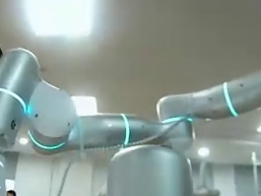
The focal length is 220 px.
1. which is deeper pixel x=153, y=91 or pixel x=257, y=50
Format: JSON
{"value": "pixel x=153, y=91"}
2. Pixel x=8, y=13 is how far from the camera? Measure in meters. A rough figure will do. Format: JSON
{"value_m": 1.9}
3. Where along the depth axis is pixel x=201, y=66, counting from the camera? Measure in meters. A rough figure will do. Format: JSON
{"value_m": 2.5}
4. Where along the depth axis is pixel x=11, y=52, counting from the camera? Measure in meters. A rough figure will do. Format: JSON
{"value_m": 0.4}
5. Between pixel x=203, y=132 and pixel x=8, y=13, how far is it? Measure in meters. A rough figure will do. Format: JSON
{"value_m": 3.7}
6. Depth of pixel x=164, y=127 from the viewer? Measure in meters. A rough figure will do. Format: JSON
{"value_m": 0.6}
7. Along the viewing direction, how far away is pixel x=203, y=132? Measure in meters. A rough figure will do. Format: JSON
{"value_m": 3.9}
